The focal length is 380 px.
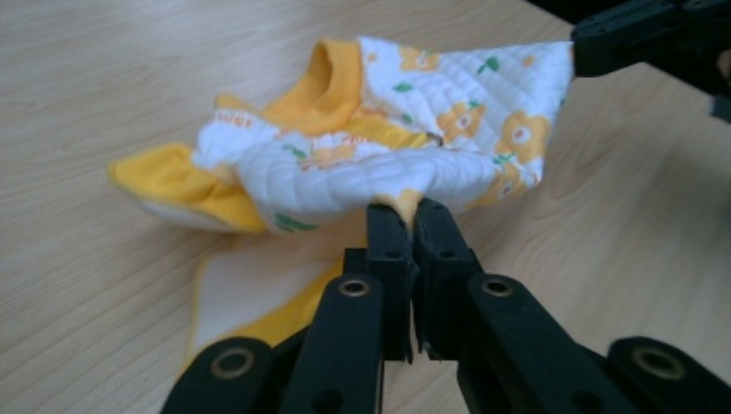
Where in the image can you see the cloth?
(371, 163)

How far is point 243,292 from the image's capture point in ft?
0.617

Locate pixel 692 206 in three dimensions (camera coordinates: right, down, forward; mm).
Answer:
(240, -1, 273)

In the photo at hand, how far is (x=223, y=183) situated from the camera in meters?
0.168

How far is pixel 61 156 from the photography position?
0.221 m

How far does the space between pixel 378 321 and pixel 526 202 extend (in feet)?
0.723

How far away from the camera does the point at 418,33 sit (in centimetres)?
36.5

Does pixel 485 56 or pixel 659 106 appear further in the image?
pixel 659 106

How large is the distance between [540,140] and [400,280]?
123mm

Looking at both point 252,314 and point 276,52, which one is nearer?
point 252,314

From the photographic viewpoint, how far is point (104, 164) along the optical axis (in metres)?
0.222

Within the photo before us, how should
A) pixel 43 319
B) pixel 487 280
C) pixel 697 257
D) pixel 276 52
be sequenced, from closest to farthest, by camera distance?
pixel 487 280, pixel 43 319, pixel 697 257, pixel 276 52

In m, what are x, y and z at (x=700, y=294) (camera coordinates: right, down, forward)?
(0.205, 0.053, 0.227)

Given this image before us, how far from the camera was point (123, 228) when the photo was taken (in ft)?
0.653

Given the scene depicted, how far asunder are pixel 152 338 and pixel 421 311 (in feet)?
0.475

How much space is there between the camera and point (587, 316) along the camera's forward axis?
0.208 metres

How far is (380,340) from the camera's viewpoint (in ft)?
0.195

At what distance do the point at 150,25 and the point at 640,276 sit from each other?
0.410m
